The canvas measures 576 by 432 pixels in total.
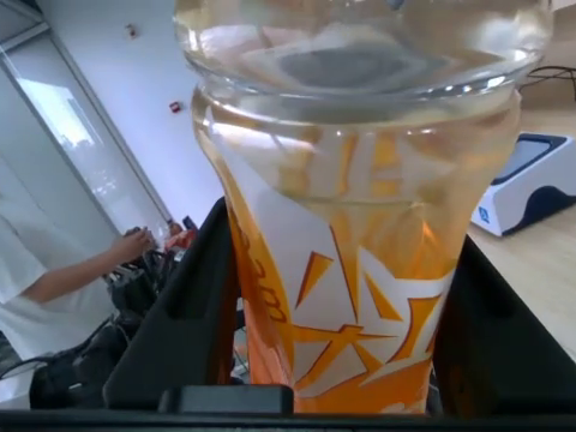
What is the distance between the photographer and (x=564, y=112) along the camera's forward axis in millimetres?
651

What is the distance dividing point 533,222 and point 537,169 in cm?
5.8

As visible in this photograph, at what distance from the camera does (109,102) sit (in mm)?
3659

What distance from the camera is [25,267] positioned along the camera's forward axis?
3.506 feet

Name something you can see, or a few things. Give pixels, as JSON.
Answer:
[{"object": "bottle", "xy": [353, 240]}]

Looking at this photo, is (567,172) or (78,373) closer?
(567,172)

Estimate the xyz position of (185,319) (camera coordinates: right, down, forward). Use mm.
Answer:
(-20, 21, 79)

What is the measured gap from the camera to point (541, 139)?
0.431 metres

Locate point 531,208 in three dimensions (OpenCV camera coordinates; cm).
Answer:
(26.4, -0.9, 41.6)

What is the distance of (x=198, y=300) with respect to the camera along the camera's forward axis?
0.274 ft

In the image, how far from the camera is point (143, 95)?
3.571 metres

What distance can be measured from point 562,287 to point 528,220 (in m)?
0.120

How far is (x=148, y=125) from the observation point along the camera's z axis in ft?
12.049

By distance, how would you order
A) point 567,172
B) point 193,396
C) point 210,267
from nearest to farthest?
point 193,396 → point 210,267 → point 567,172

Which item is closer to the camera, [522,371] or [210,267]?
[522,371]

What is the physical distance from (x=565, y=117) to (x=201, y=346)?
76.0 cm

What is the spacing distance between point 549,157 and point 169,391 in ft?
1.516

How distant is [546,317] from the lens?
0.300m
